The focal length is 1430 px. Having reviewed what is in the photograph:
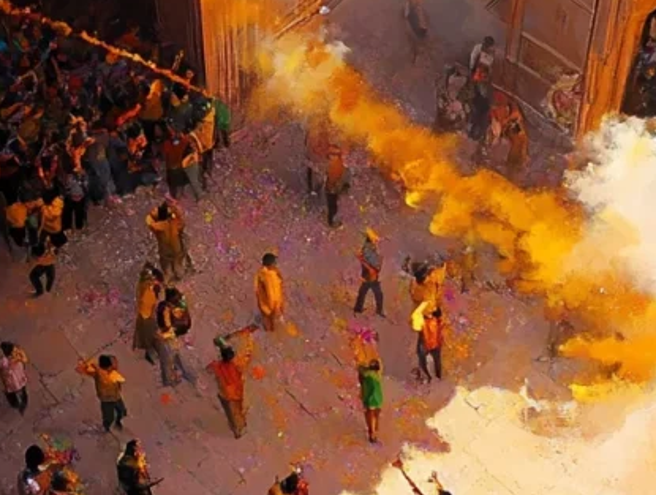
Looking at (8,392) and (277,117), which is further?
(277,117)

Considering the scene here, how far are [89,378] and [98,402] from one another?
15.2 inches

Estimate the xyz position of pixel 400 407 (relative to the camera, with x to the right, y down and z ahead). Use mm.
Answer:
(649, 1408, 12785)

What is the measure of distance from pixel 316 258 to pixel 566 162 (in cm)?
288

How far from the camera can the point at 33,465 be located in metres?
11.0

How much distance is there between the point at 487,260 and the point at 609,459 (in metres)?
2.55

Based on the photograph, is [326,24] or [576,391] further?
[326,24]

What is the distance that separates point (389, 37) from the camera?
16.2 metres

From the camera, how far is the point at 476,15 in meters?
16.0

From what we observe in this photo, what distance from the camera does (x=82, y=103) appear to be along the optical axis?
14.4 meters

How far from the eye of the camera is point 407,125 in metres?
15.2

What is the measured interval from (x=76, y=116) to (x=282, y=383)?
3370mm

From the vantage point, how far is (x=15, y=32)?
15.0 meters

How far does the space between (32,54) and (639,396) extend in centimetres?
697

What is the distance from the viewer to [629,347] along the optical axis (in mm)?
13121

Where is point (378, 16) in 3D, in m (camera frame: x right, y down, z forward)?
(0.58, -2.67, 16.42)

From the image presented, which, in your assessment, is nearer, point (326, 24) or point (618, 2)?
point (618, 2)

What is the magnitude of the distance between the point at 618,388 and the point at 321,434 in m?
2.70

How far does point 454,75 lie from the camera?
49.5 feet

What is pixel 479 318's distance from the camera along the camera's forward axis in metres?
13.5

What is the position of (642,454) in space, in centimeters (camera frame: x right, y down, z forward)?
(271, 178, 1234)
